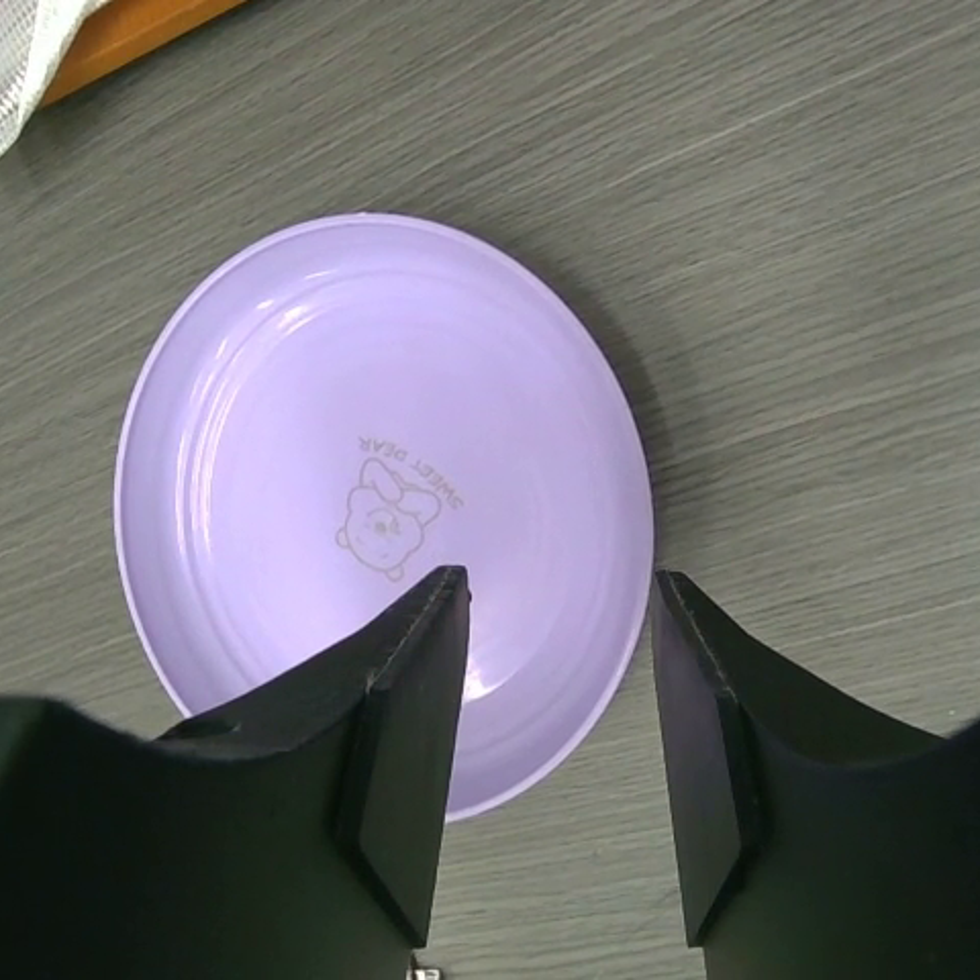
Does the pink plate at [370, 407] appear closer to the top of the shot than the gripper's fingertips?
yes
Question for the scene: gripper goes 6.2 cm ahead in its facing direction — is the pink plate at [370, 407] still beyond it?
yes
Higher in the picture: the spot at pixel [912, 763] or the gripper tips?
the gripper tips
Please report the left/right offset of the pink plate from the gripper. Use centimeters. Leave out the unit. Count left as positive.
6.6
